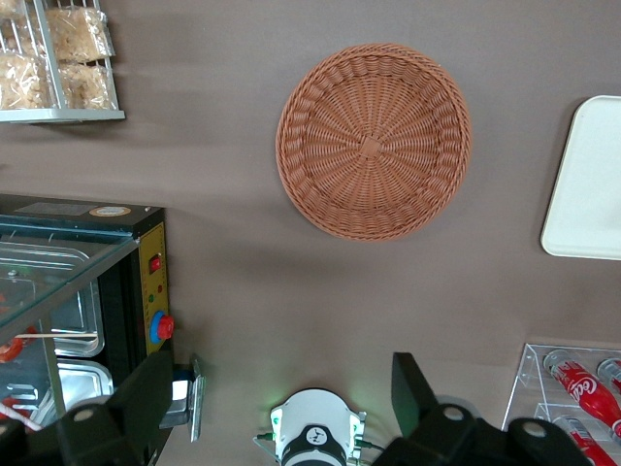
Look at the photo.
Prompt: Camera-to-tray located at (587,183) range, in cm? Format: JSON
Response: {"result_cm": 62.4}

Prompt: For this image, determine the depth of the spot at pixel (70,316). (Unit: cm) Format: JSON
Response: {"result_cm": 62.8}

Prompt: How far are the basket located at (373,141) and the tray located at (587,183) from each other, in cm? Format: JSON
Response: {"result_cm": 36.8}

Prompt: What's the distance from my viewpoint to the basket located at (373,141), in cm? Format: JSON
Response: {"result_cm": 60.6}

